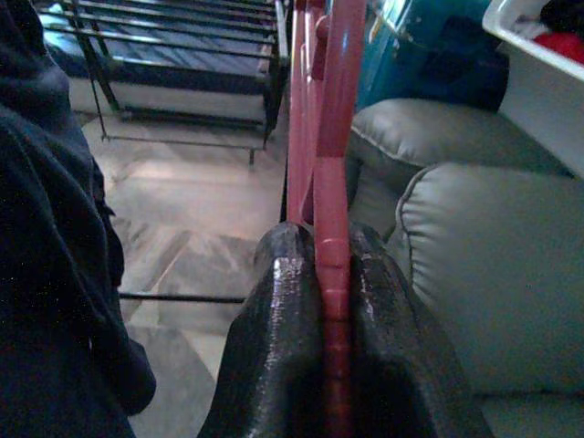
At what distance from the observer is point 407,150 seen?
47.4 cm

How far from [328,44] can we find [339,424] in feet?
0.23

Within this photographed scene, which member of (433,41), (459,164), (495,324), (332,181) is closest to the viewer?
(332,181)

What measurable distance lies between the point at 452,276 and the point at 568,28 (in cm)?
38.5

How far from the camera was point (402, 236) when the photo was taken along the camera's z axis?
40.1 centimetres

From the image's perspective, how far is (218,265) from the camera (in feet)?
3.13

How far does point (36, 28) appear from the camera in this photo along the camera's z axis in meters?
0.19

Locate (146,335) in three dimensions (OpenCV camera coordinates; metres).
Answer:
(-0.311, 0.258, 0.796)

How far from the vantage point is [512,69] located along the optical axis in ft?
1.78

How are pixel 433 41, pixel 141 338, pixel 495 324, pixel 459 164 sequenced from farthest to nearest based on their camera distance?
pixel 141 338
pixel 433 41
pixel 459 164
pixel 495 324

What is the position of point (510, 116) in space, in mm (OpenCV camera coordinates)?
(337, -153, 561)

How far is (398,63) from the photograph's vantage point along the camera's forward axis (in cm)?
57.6

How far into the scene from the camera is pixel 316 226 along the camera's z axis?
0.239 ft

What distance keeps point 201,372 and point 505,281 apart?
2.064ft

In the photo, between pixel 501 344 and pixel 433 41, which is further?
pixel 433 41

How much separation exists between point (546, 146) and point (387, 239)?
0.809 ft

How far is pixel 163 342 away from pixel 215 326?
115 millimetres

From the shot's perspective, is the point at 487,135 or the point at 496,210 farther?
the point at 487,135

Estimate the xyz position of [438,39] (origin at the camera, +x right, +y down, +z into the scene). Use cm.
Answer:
(22.3, -26.6, 55.1)

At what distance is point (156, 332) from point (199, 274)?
0.17 meters

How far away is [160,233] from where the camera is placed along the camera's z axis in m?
1.01

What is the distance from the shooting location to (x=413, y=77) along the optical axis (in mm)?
584

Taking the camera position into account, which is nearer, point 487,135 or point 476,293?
point 476,293
